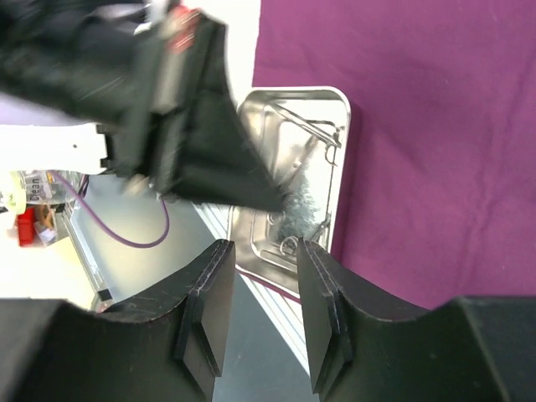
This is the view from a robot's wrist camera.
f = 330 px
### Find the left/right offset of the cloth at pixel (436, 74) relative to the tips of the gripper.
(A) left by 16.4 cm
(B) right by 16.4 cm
B

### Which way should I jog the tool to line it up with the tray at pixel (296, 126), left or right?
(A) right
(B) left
A

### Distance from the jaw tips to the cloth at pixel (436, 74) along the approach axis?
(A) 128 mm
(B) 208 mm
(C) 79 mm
B

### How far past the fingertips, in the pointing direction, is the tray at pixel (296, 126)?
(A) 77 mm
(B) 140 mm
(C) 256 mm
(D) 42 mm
C

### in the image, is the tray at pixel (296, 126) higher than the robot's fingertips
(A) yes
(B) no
A

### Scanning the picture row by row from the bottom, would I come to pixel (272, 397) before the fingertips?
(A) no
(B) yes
B

